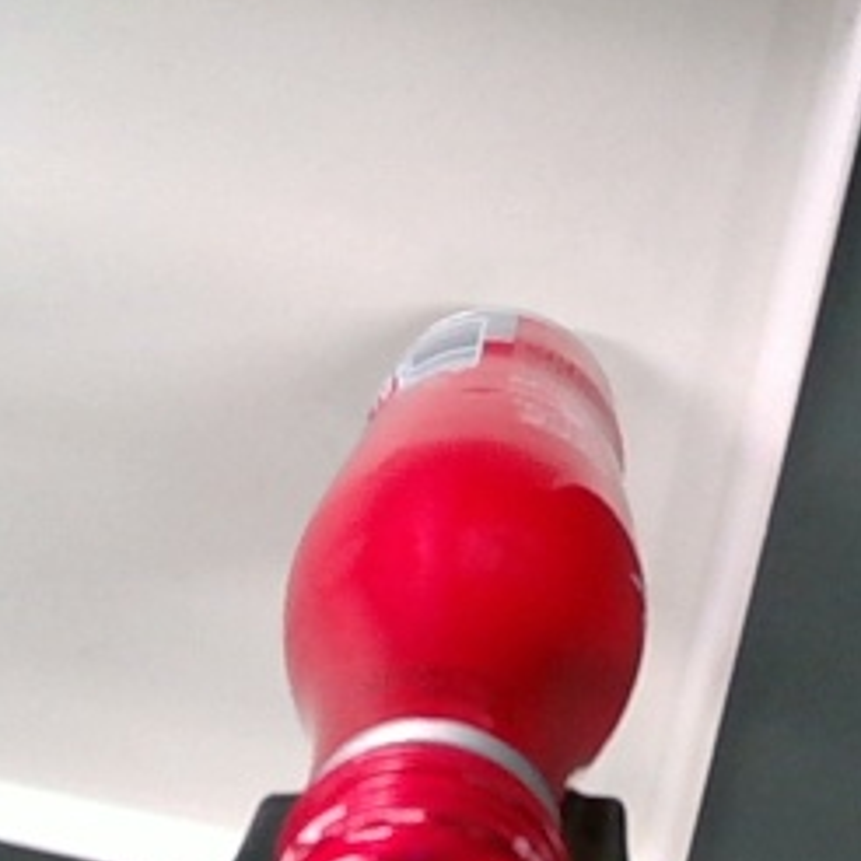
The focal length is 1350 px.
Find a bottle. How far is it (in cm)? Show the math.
Position in the image: (463, 579)
Edge pixels: (292, 688), (616, 716)
Size in the image = √((616 - 292)² + (716 - 688)²) = 325 px
True size ≈ 4.2 cm
Depth = focal length · true size / size in the image = 1350 · 4.2 / 325 = 17.4 cm
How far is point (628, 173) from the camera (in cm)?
31.2
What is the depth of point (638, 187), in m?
0.313
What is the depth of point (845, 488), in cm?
32.3
